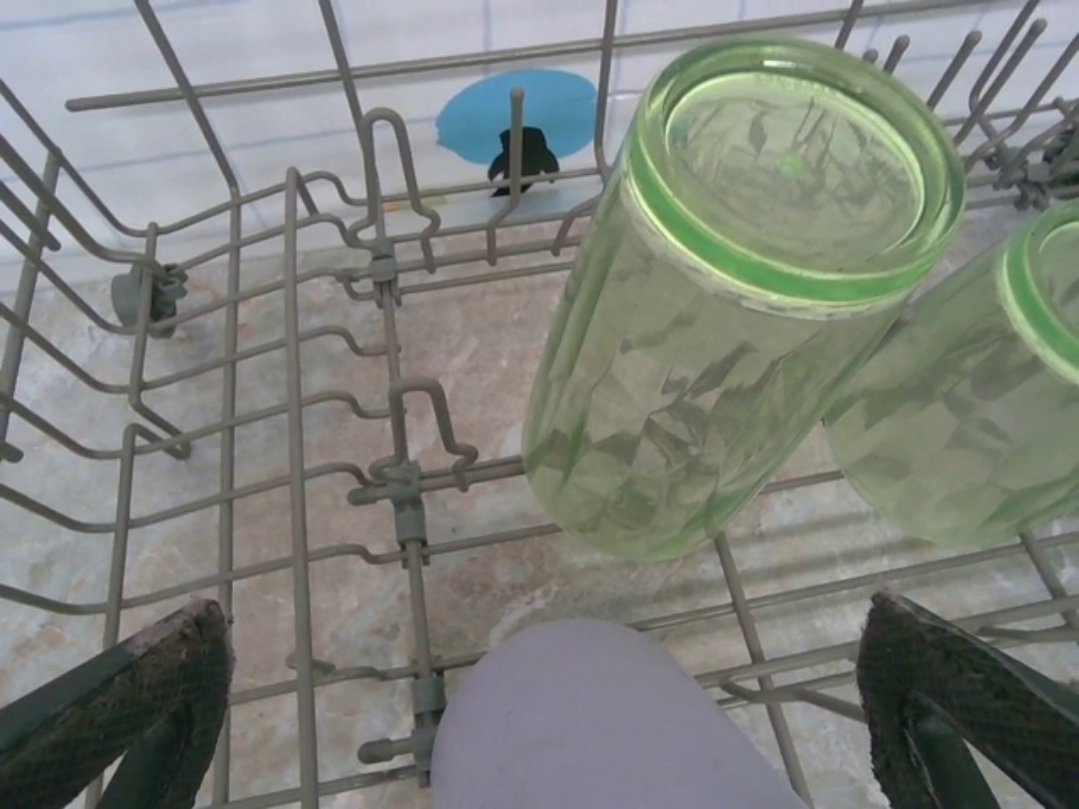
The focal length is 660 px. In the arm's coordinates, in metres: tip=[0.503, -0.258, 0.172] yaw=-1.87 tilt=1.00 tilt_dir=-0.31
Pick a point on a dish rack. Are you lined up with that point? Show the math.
Dish rack: at (1020, 150)
Going straight down, the gripper lands at: (535, 723)
Offset right in the picture ≈ 0.242 m
Offset up in the picture ≈ 0.255 m
Picture right, in the arm's axes = (cos(yaw), sin(yaw)) = (cos(-1.87), sin(-1.87)) = (-0.295, -0.956)
Picture up, in the arm's axes = (-sin(yaw), cos(yaw)) = (0.956, -0.295)
Move = offset right × picture right + offset up × picture up = 0.242 × (-0.295, -0.956) + 0.255 × (0.956, -0.295) = (0.172, -0.307) m
Target = tip + move = (0.503, -0.258) + (0.172, -0.307) = (0.675, -0.565) m
Length of the move = √(0.172² + (-0.307)²) = 0.352 m
Lined up (within 0.02 m)? 0.352 ≥ 0.02, so no
